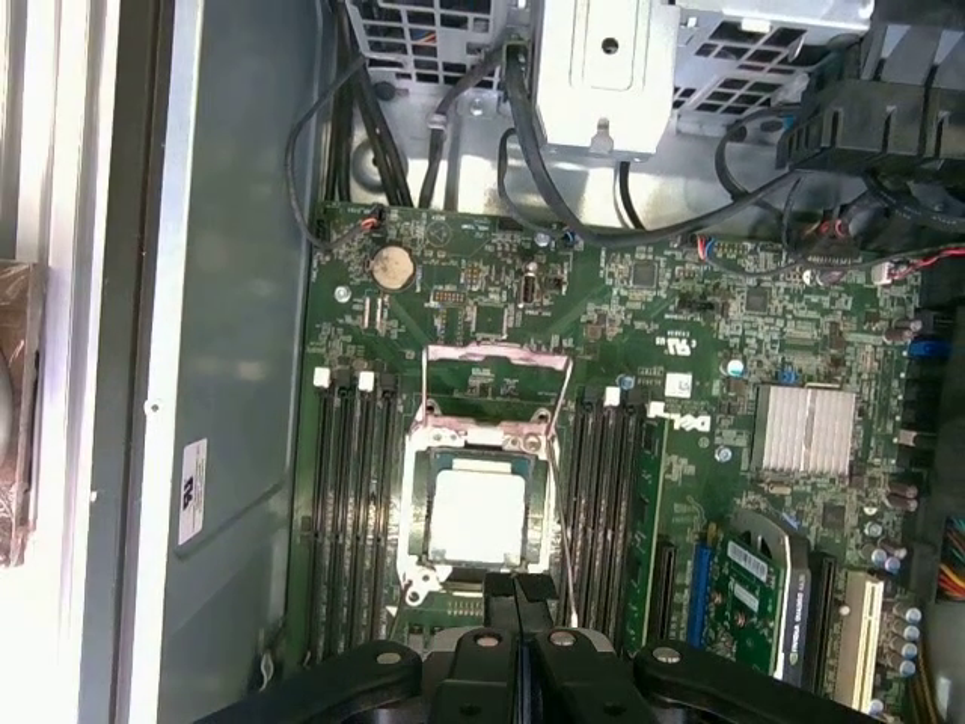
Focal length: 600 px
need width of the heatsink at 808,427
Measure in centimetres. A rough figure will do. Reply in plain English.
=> The heatsink at 808,427 has a width of 5 cm.
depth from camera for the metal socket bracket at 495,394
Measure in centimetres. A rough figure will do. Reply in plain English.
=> Looking through the camera, the metal socket bracket at 495,394 is about 30 cm away.
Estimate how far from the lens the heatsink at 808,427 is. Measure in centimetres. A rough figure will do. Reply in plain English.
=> The camera sees the heatsink at 808,427 at a depth of 29 cm.
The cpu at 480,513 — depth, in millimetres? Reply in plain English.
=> In camera coordinates, the cpu at 480,513 has a depth of 292 mm.
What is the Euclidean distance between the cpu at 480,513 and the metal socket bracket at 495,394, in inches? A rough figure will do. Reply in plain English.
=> Taking depth into account, the cpu at 480,513 and the metal socket bracket at 495,394 are 2 in apart.
